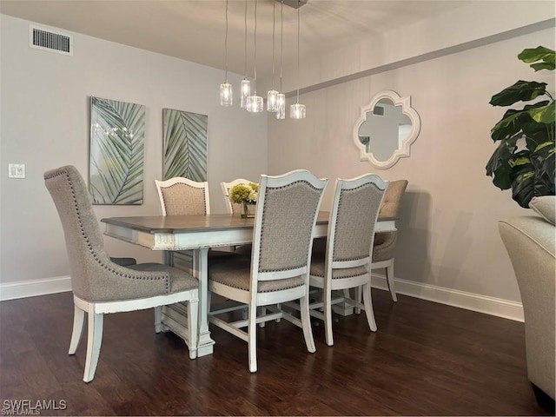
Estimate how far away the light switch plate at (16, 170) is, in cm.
348.0
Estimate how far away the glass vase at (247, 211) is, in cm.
276.8
